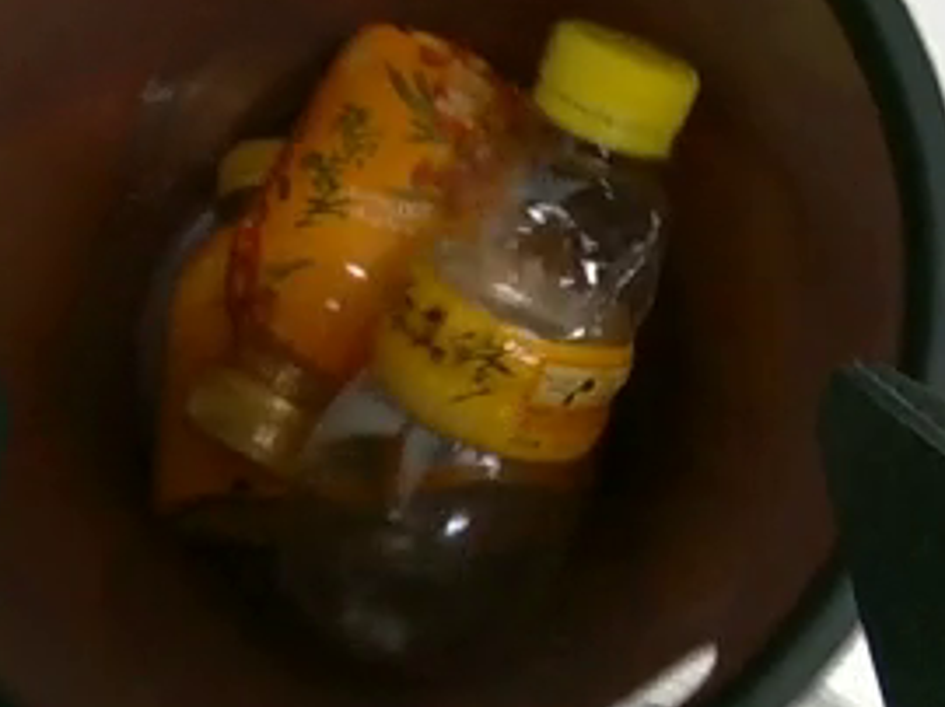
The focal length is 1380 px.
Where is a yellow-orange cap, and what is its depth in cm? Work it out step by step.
Position in the image: (621, 92)
Edges: (543, 62), (683, 118)
Apparent span = sqrt((683 - 543)^2 + (118 - 62)^2) = 151 px
True span ≈ 3.4 cm
Depth = focal length * true span / apparent span = 1380 * 3.4 / 151 = 31.1 cm
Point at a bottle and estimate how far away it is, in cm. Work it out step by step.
Position in the image: (449, 467)
Edges: (398, 297), (611, 403)
Apparent span = sqrt((611 - 398)^2 + (403 - 297)^2) = 238 px
True span ≈ 5.1 cm
Depth = focal length * true span / apparent span = 1380 * 5.1 / 238 = 29.6 cm
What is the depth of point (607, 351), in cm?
28.8
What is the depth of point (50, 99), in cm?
28.7
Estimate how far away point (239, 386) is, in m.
0.31
